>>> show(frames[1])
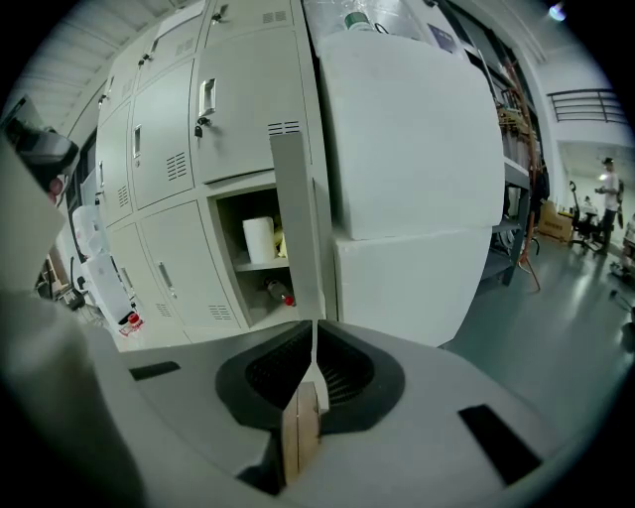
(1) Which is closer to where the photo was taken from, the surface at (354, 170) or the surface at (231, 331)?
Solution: Of the surface at (354, 170) and the surface at (231, 331), nearest the camera position is the surface at (354, 170).
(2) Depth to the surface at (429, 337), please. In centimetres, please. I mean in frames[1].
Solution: The depth of the surface at (429, 337) is 43.0 centimetres.
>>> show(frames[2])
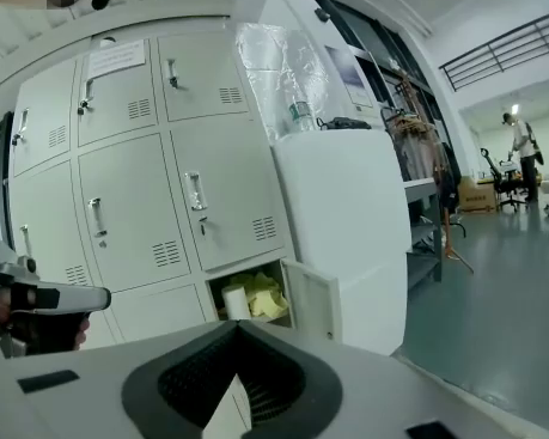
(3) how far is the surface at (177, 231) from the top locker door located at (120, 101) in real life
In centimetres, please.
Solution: Straight-line distance, the top locker door located at (120, 101) to the surface at (177, 231): 46.3 centimetres.
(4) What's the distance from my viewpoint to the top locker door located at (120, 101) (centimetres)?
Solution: The range from the camera to the top locker door located at (120, 101) is 38.5 centimetres.
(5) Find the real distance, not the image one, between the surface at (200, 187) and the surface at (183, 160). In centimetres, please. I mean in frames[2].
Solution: Measured in 3D, the distance from the surface at (200, 187) to the surface at (183, 160) is 9.3 centimetres.
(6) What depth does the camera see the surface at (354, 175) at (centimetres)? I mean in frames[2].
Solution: The surface at (354, 175) is at a depth of 60.5 centimetres.
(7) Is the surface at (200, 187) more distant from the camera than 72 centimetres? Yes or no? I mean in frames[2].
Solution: No
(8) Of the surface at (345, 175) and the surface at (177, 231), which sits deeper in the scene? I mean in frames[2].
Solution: Of the surface at (345, 175) and the surface at (177, 231), the camera is farther from the surface at (345, 175).
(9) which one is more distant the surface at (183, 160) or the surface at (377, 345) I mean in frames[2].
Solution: Of the two, the surface at (183, 160) and the surface at (377, 345), the farther is the surface at (377, 345).
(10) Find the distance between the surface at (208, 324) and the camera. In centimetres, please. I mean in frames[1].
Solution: The photo places the surface at (208, 324) at a depth of 43.4 centimetres.
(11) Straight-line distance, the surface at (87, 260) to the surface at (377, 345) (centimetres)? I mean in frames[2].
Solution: The distance of the surface at (87, 260) from the surface at (377, 345) is about 111.2 centimetres.
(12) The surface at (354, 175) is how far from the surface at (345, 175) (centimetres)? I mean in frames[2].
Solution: A string stretched from the surface at (345, 175) to the surface at (354, 175) would measure 4.2 centimetres.
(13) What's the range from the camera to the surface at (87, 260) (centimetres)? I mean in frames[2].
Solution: The photo places the surface at (87, 260) at a depth of 33.0 centimetres.
